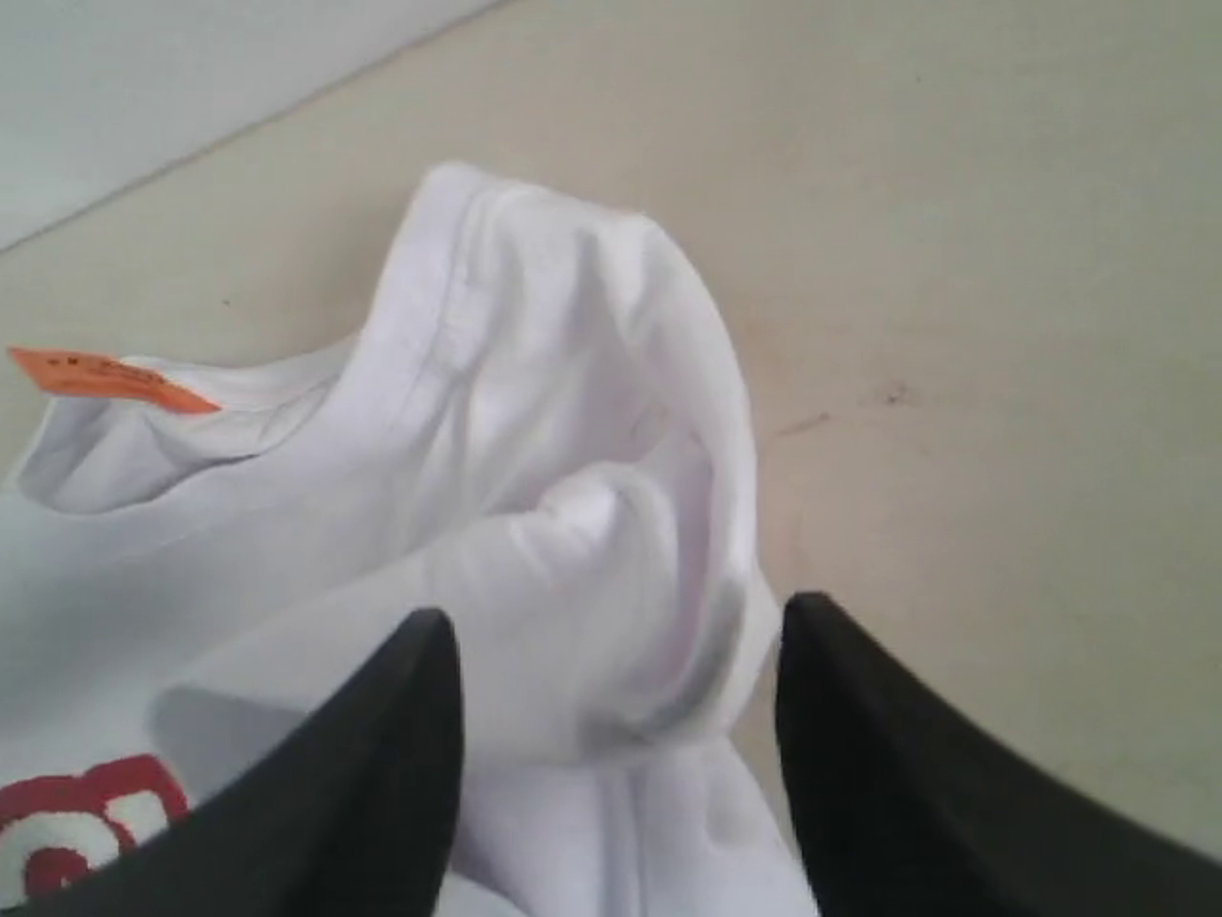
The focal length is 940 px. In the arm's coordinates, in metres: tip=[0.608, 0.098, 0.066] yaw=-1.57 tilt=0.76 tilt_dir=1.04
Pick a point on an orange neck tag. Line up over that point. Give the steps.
Orange neck tag: pixel (58, 371)
Spot straight below the gripper: (827, 612)
Error right in the image ≈ -0.152 m
Error up in the image ≈ 0.041 m
Image right, in the arm's axes = (cos(yaw), sin(yaw)) = (cos(-1.57), sin(-1.57)) = (0.001, -1.000)
Image up, in the arm's axes = (-sin(yaw), cos(yaw)) = (1.000, 0.001)
Move = error right × image right + error up × image up = -0.152 × (0.001, -1.000) + 0.041 × (1.000, 0.001) = (0.041, 0.152) m
Target = tip + move = (0.608, 0.098) + (0.041, 0.152) = (0.649, 0.250) m
Distance to move = √(0.041² + 0.152²) = 0.157 m
Already lined up (within 0.02 m)? 0.157 ≥ 0.02, so no
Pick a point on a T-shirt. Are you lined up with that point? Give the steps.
T-shirt: pixel (520, 457)
Spot straight below the gripper: (827, 612)
Error right in the image ≈ -0.067 m
Error up in the image ≈ 0.024 m
Image right, in the arm's axes = (cos(yaw), sin(yaw)) = (cos(-1.57), sin(-1.57)) = (0.001, -1.000)
Image up, in the arm's axes = (-sin(yaw), cos(yaw)) = (1.000, 0.001)
Move = error right × image right + error up × image up = -0.067 × (0.001, -1.000) + 0.024 × (1.000, 0.001) = (0.024, 0.067) m
Target = tip + move = (0.608, 0.098) + (0.024, 0.067) = (0.632, 0.165) m
Distance to move = √(0.024² + 0.067²) = 0.071 m
Lined up (within 0.02 m)? 0.071 ≥ 0.02, so no
